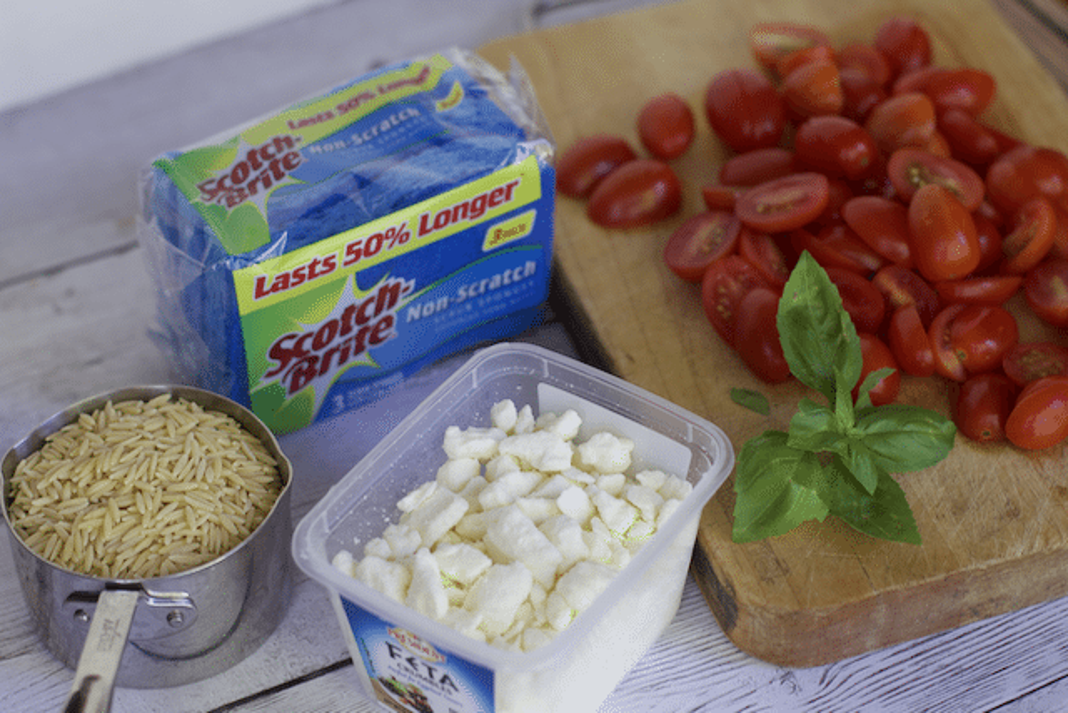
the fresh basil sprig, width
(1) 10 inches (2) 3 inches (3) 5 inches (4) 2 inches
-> (2) 3 inches
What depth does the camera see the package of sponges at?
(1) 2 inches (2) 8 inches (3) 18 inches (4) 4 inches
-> (3) 18 inches
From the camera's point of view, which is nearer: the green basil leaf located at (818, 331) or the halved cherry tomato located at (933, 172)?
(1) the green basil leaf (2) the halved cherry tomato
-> (1) the green basil leaf
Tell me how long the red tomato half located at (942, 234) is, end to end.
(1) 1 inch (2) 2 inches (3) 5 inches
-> (1) 1 inch
